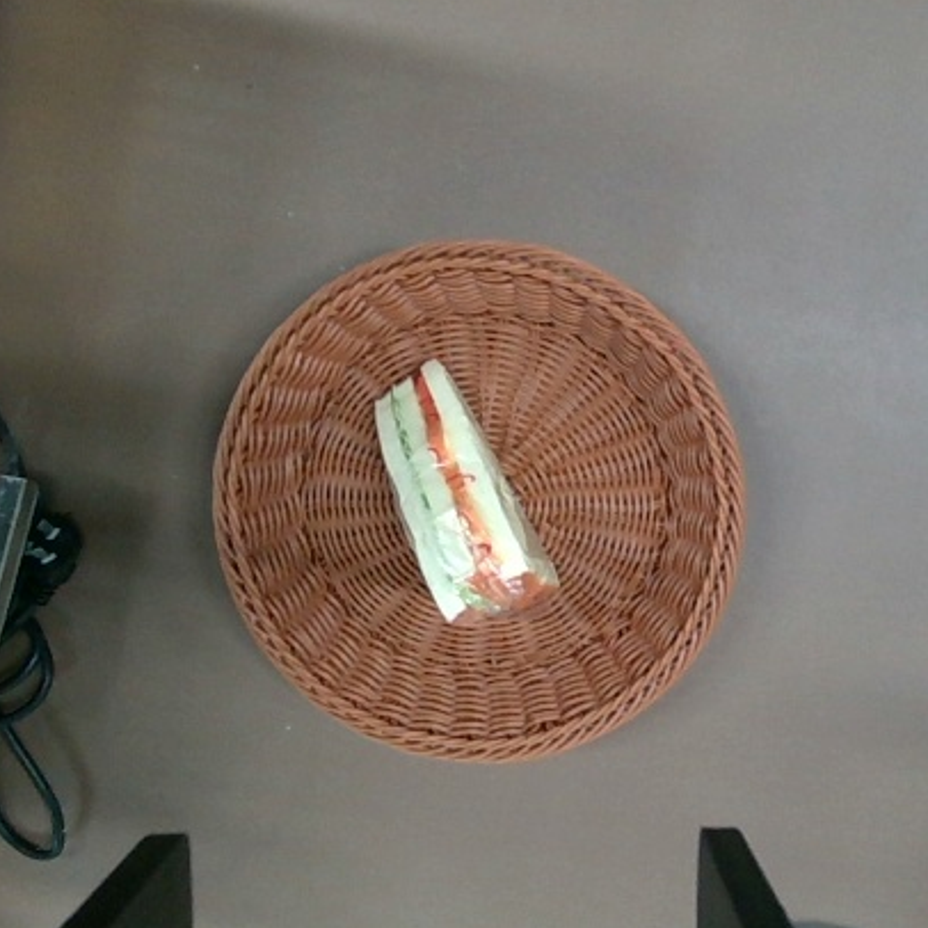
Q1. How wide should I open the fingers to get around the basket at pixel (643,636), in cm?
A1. 29.0 centimeters

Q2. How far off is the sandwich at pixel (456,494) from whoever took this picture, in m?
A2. 0.443 meters

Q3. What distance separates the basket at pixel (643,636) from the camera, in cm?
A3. 52.3 centimeters

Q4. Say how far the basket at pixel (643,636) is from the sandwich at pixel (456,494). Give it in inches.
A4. 6.0 inches

